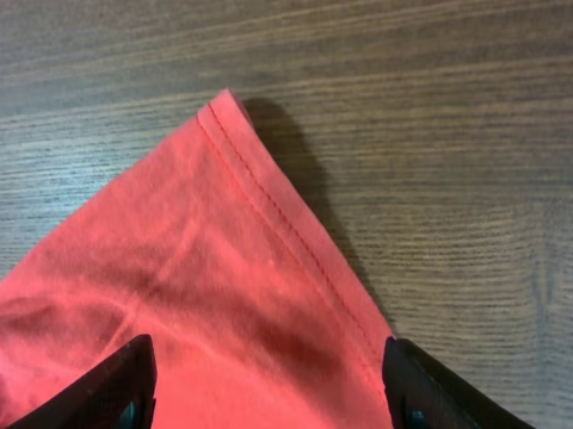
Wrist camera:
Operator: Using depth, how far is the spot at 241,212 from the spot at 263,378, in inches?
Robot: about 2.2 inches
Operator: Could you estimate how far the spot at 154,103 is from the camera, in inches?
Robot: about 5.9 inches
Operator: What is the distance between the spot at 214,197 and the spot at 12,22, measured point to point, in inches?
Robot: about 5.2 inches
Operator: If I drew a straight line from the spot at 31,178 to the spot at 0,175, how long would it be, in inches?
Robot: about 0.7 inches
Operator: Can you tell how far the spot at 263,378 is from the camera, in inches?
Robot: about 5.1 inches
